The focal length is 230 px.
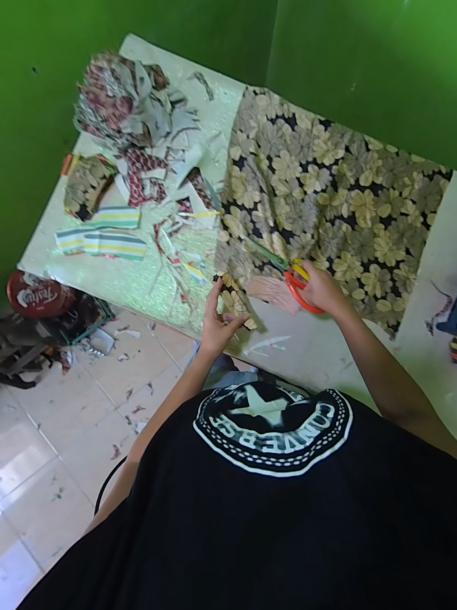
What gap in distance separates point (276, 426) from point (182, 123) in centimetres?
64.1

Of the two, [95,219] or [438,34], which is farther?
[438,34]

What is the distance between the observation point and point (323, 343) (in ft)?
1.69

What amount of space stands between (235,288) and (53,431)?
4.728ft

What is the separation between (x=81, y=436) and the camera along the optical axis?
1242mm

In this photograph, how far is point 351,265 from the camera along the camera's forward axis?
52.2 centimetres

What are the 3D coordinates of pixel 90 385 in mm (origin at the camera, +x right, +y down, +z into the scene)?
(-769, 447, 1259)

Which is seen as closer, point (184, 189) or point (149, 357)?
point (184, 189)

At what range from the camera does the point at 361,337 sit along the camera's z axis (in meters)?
0.37

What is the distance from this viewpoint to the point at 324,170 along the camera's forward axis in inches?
20.74

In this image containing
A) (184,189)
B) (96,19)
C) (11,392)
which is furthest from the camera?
(11,392)

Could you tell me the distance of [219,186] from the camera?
52.9 centimetres

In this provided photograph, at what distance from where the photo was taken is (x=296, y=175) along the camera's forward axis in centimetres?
53.1

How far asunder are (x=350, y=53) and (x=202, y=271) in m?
0.93

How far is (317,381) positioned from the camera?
50.4 centimetres

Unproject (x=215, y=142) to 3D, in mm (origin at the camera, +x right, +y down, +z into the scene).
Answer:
(-29, -378, 528)

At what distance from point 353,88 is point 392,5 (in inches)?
7.79

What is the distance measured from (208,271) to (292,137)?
37.1cm

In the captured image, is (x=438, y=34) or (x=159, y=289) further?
(x=438, y=34)

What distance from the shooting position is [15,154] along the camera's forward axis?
0.69 metres

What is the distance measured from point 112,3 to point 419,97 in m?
0.95

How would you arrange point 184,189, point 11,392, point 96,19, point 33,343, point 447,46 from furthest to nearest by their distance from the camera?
point 11,392, point 33,343, point 447,46, point 96,19, point 184,189

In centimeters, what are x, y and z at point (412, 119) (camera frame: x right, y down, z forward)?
(65.1, -65.7, 80.2)
